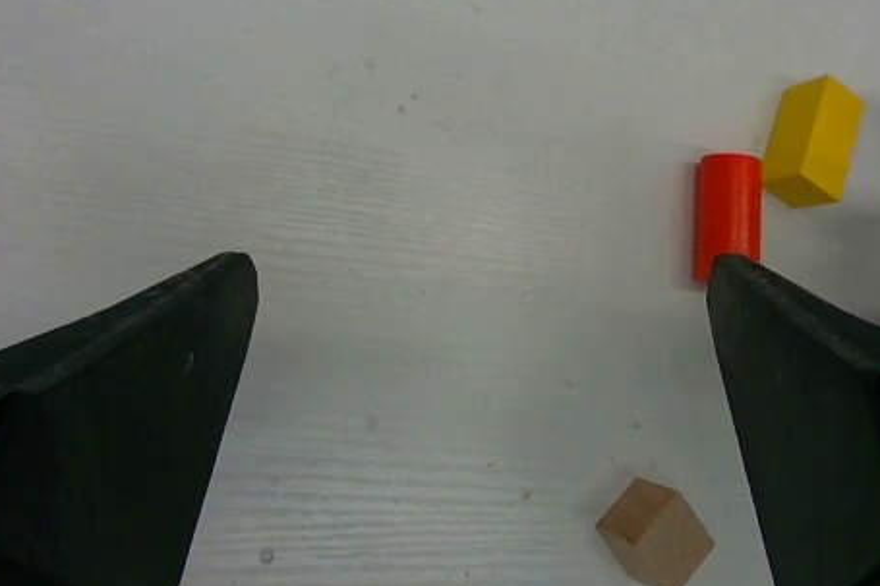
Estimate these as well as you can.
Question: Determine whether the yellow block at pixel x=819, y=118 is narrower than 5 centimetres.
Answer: Yes

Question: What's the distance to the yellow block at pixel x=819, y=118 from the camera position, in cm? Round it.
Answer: Depth: 31 centimetres.

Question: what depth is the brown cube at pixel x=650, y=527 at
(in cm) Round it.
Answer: Roughly 24 centimetres.

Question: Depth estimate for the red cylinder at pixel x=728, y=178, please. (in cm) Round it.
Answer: That's 29 centimetres.

